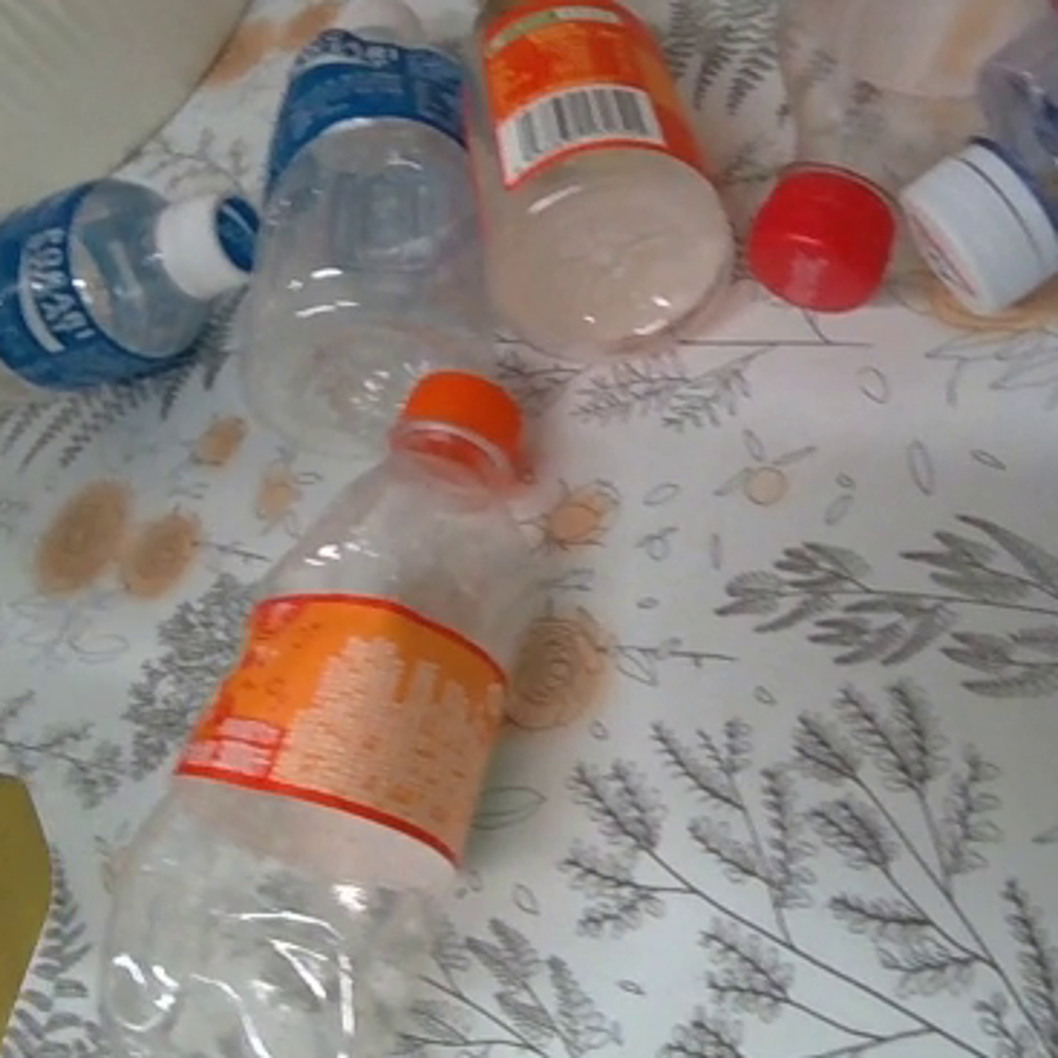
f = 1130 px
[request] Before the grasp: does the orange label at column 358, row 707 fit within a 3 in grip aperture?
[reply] yes
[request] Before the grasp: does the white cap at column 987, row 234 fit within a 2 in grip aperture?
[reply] yes
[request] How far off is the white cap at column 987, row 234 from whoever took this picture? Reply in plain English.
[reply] Approximately 8.6 in.
